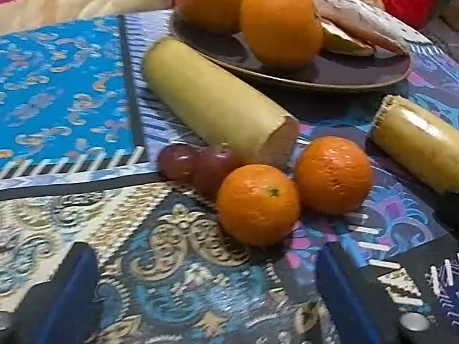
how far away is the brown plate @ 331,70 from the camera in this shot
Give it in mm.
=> 253 mm
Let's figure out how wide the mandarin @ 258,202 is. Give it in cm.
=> 3.2 cm
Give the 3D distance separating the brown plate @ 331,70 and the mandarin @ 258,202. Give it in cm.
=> 15.8 cm
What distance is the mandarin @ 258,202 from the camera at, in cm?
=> 13.5 cm
